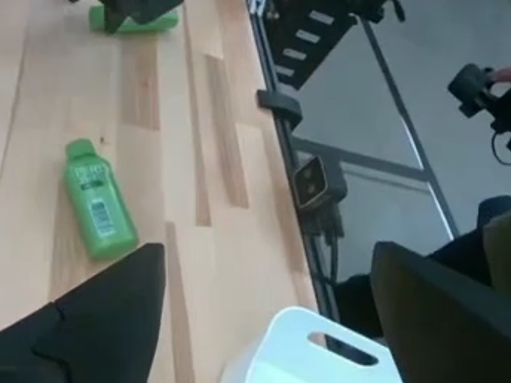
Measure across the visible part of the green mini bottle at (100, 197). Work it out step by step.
Actual size ~ 3.6 cm
Edge pixels: (75, 207), (119, 190)
Apparent size = sqrt((119 - 75)**2 + (207 - 190)**2) = 47 px
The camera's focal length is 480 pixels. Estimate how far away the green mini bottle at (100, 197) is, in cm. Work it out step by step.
Depth = focal length * actual size / apparent size = 480 * 3.6 / 47 = 36.8 cm
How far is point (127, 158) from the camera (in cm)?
43.7
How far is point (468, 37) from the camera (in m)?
3.713
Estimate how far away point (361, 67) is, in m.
2.717
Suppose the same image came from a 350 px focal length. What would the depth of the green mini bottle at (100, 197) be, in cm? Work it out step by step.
Depth = focal length * actual size / apparent size = 350 * 3.6 / 47 = 26.8 cm
